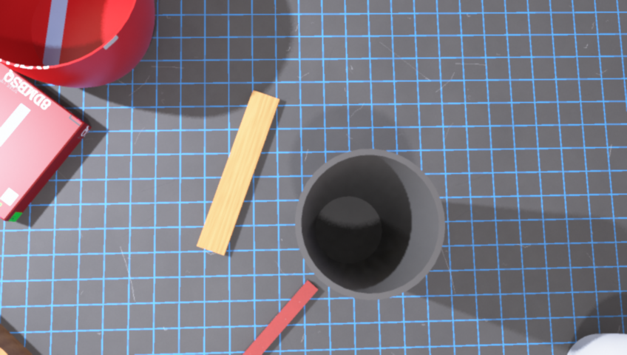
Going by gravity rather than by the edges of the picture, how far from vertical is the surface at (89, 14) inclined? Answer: 90 degrees.
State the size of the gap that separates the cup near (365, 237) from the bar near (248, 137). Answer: 46 millimetres.
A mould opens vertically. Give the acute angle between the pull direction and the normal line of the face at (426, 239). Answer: 84 degrees.
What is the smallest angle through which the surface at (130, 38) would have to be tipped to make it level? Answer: 88 degrees.
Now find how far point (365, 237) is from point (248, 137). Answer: 103 millimetres.
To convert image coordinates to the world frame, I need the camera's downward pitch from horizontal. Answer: 83 degrees.
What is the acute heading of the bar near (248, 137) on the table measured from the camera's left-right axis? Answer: 71 degrees.
